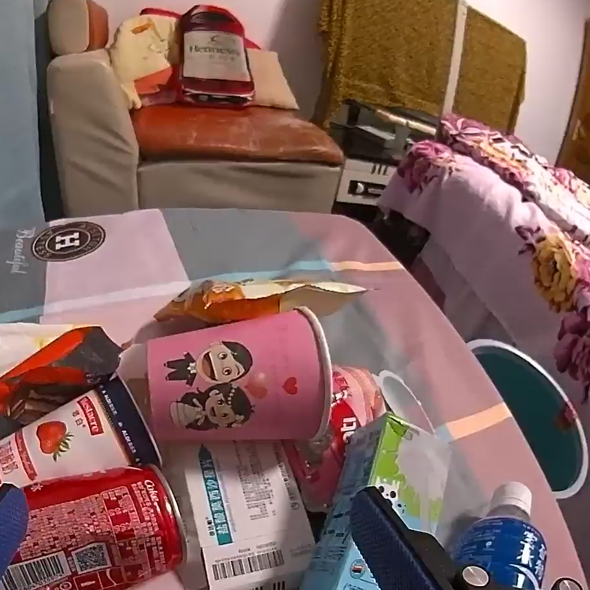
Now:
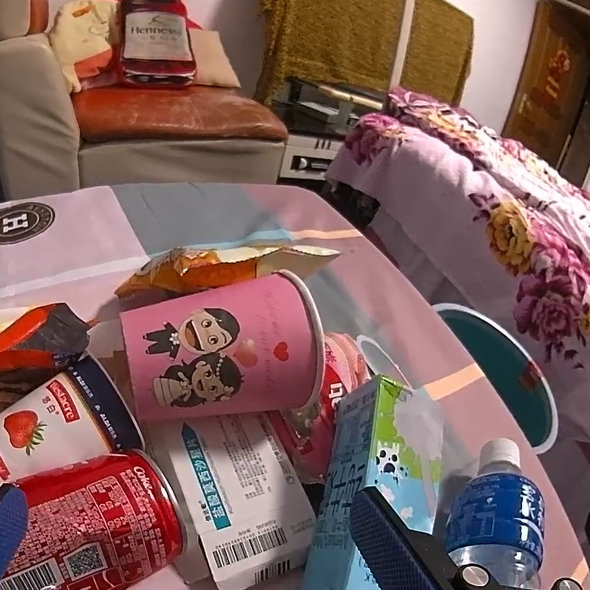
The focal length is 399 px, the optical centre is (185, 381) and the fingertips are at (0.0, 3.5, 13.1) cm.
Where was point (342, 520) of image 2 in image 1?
[335, 550]
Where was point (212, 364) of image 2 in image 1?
[224, 394]
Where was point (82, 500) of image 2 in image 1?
[95, 504]
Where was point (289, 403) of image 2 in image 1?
[298, 434]
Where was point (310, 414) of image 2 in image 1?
[323, 445]
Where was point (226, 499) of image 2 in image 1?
[232, 517]
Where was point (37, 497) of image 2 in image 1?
[56, 497]
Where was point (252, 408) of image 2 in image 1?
[263, 437]
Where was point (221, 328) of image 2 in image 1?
[235, 361]
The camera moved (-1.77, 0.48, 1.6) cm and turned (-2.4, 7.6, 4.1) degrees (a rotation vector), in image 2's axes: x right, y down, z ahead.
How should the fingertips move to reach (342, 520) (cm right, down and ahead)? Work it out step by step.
In image 1: (335, 550)
Lens distortion: large, but it has little effect on this depth
Corrected for the turn = (335, 550) rotated by (2.4, -7.6, -4.1) degrees = (286, 516)
Disparity in x = 286 − 342 = -56 px
Pixels from centre = 286 − 185 = 101 px
Depth = (focal length × move right − pixels from centre × move ahead) ÷ disparity = (399 × (-1.77) − 101 × 1.6) ÷ (-56) = (-706.23 − 161.6) ÷ (-56) = -867.83 ÷ (-56) = 15.5 cm
Right of the camera ≈ 6.8 cm
Down from the camera ≈ 6.0 cm
Offset = (right, down, depth) − fingertips = (6.8, 6.0, 15.5) − (0.0, 3.5, 13.1) = (6.8, 2.5, 2.4) cm
Is that point where the fingertips would close? no
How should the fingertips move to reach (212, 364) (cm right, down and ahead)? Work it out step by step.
In image 1: (224, 394)
Lens distortion: small
Corrected for the turn = (224, 394) rotated by (2.4, -7.6, -4.1) degrees = (171, 376)
Disparity in x = 171 − 212 = -41 px
Pixels from centre = 171 − 185 = -14 px
Depth = (focal length × move right − pixels from centre × move ahead) ÷ disparity = (399 × (-1.77) − (-14) × 1.6) ÷ (-41) = (-706.23 − (-22.4)) ÷ (-41) = -683.83 ÷ (-41) = 16.7 cm
Right of the camera = (x − centre x) × depth ÷ focal length = (212 − 185) × 16.7 ÷ 399 = 1.1 cm
Down from the camera = (y − centre y) × depth ÷ focal length = (364 − 381) × 16.7 ÷ 399 = -0.7 cm
Offset = (right, down, depth) − fingertips = (1.1, -0.7, 16.7) − (0.0, 3.5, 13.1) = (1.1, -4.2, 3.6) cm
Is that point where the fingertips would close? no
